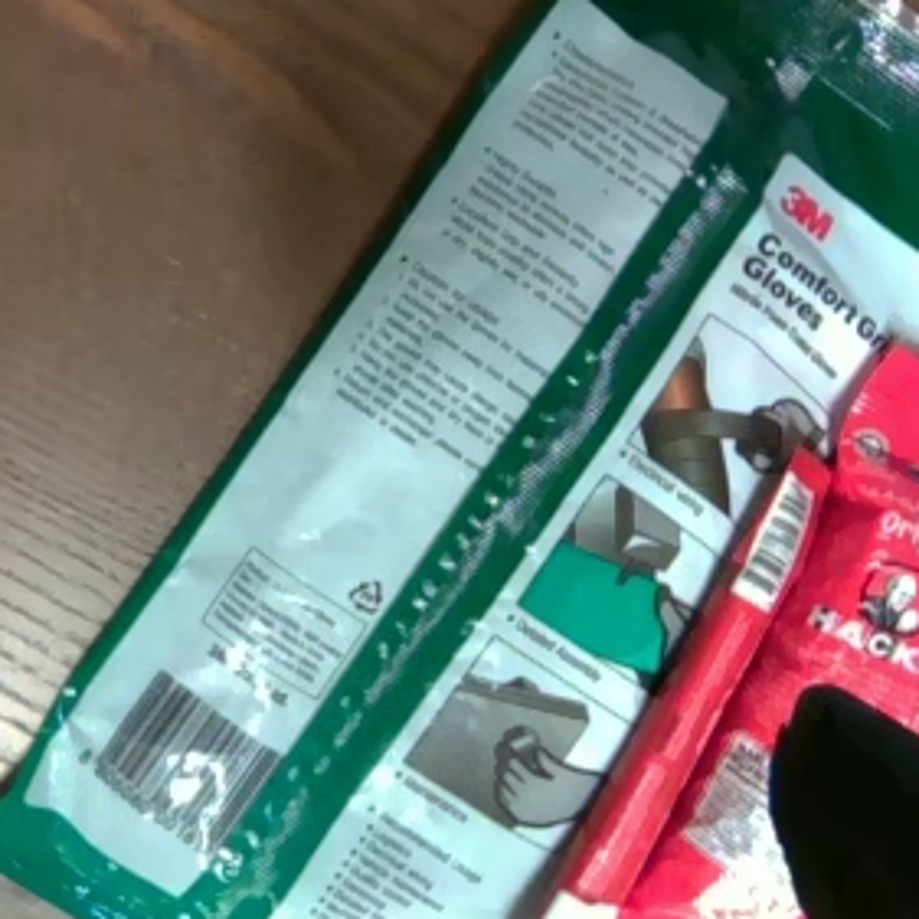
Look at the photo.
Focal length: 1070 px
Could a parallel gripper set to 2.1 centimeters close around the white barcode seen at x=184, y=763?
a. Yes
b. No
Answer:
b. No
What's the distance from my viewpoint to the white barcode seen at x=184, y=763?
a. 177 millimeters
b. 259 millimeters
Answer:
b. 259 millimeters
